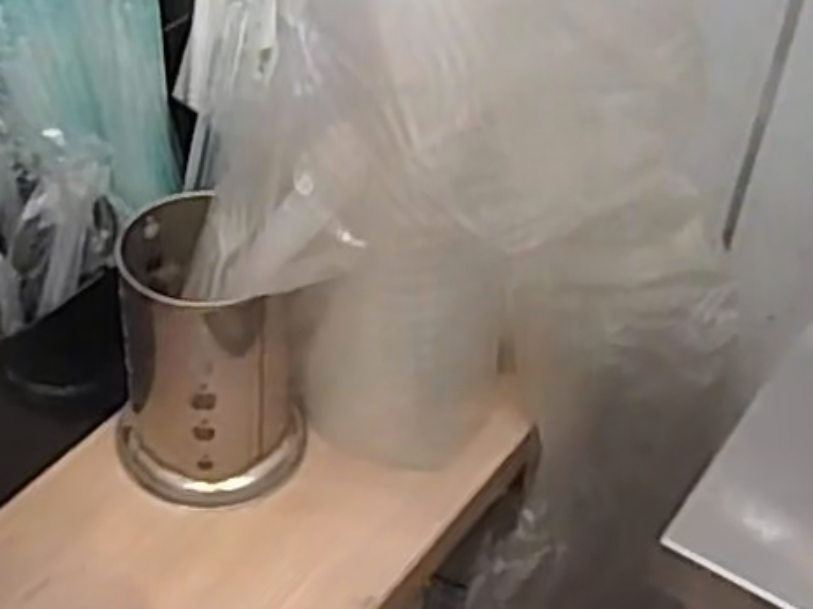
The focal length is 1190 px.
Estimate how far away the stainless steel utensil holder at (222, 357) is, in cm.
73.1
